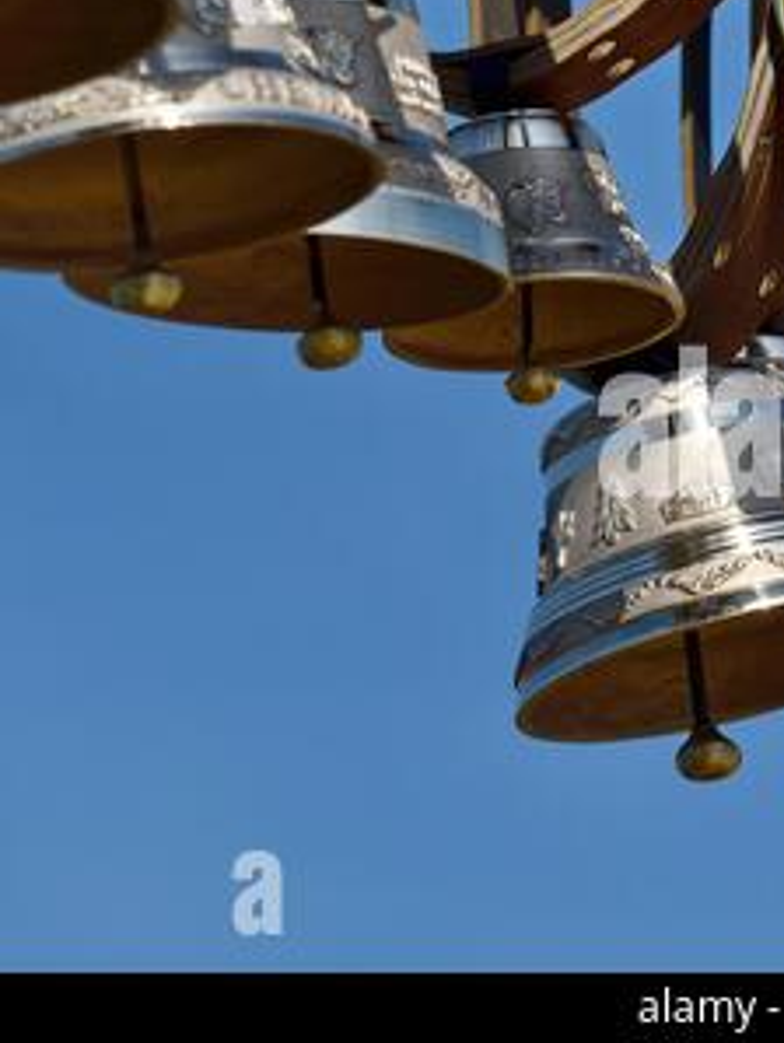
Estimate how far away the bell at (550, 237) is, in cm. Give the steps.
Edges: (384, 333), (672, 332)
Physical span ≈ 29.2 cm
Apparent span = √((672 − 384)² + (333 − 332)²) = 288 px
Focal length ≈ 5050 px
Depth = focal length × physical span ÷ apparent span = 5050 × 29.2 ÷ 288 = 512.0 cm
